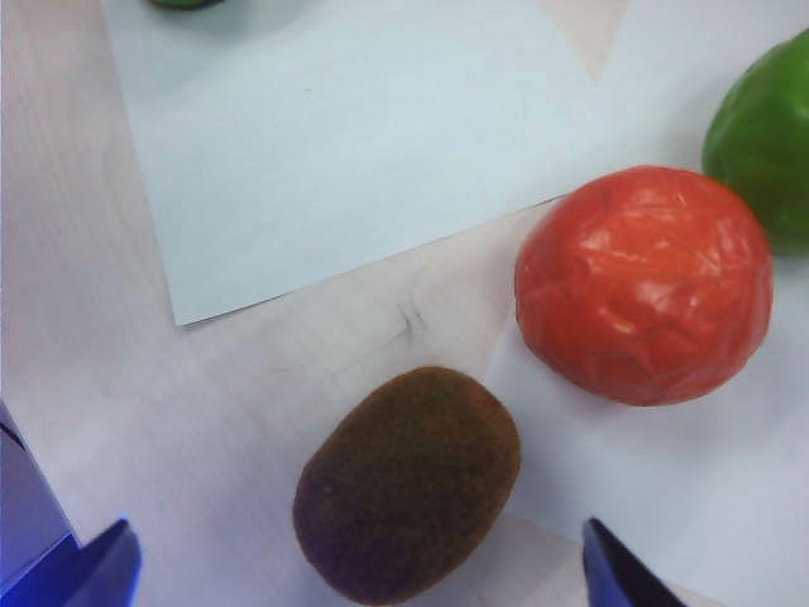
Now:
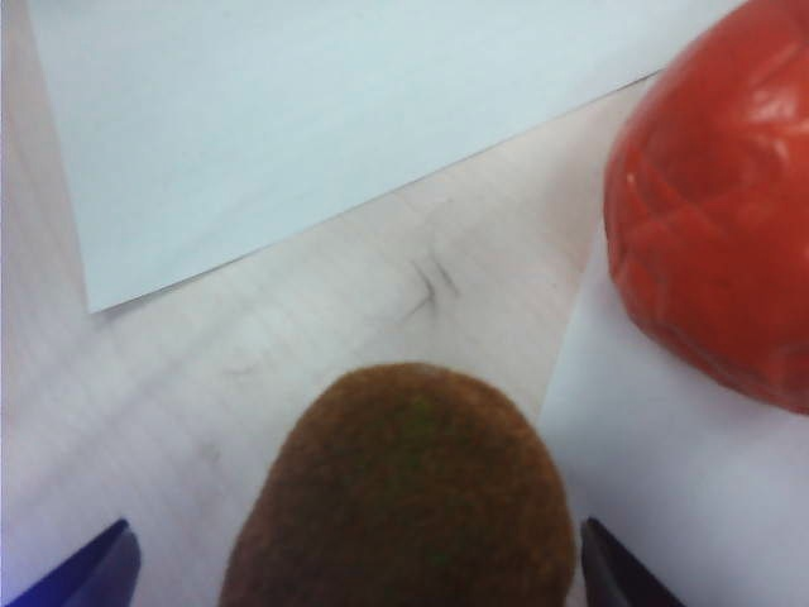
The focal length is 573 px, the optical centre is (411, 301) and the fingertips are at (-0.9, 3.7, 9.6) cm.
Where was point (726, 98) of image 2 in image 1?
[569, 234]
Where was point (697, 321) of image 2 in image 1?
[554, 343]
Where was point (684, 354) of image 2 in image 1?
[551, 364]
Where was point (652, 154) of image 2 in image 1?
[537, 257]
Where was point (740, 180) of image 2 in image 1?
[572, 274]
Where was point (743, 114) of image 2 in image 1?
[575, 243]
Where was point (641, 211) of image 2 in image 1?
[530, 286]
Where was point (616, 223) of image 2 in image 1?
[519, 291]
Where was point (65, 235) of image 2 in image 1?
[155, 271]
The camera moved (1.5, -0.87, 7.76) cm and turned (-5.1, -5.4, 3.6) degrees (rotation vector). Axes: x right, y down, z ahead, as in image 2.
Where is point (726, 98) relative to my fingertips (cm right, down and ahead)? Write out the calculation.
In image 1: (569, 234)
Lens distortion: small
Without the rotation = (569, 234) rotated by (5.1, 5.4, -3.6) degrees = (625, 167)
Parallax in x = 625 - 726 = -101 px
Pixels from centre = 625 - 411 = 214 px
Depth = (focal length * move right - pixels from centre * move ahead) / parallax = (573 * 1.5 - 214 * 7.76) / (-101) = (859.5 - 1660.64) / (-101) = -801.14 / (-101) = 7.9 cm
Right of the camera = (x - centre x) * depth / focal length = (726 - 411) * 7.9 / 573 = 4.3 cm
Down from the camera = (y - centre y) * depth / focal length = (98 - 301) * 7.9 / 573 = -2.8 cm
Offset = (right, down, depth) - fingertips = (4.3, -2.8, 7.9) - (-0.9, 3.7, 9.6) = (5.2, -6.5, -1.7) cm
Would closing now pinch that exact spot? no
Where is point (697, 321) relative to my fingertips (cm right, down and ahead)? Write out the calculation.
In image 1: (554, 343)
Lens distortion: small
Without the rotation = (554, 343) rotated by (5.1, 5.4, -3.6) degrees = (613, 281)
Parallax in x = 613 - 697 = -84 px
Pixels from centre = 613 - 411 = 202 px
Depth = (focal length * move right - pixels from centre * move ahead) / parallax = (573 * 1.5 - 202 * 7.76) / (-84) = (859.5 - 1567.52) / (-84) = -708.02 / (-84) = 8.4 cm
Right of the camera = (x - centre x) * depth / focal length = (697 - 411) * 8.4 / 573 = 4.2 cm
Down from the camera = (y - centre y) * depth / focal length = (321 - 301) * 8.4 / 573 = 0.3 cm
Offset = (right, down, depth) - fingertips = (4.2, 0.3, 8.4) - (-0.9, 3.7, 9.6) = (5.1, -3.4, -1.2) cm
Would closing now pinch that exact spot? no
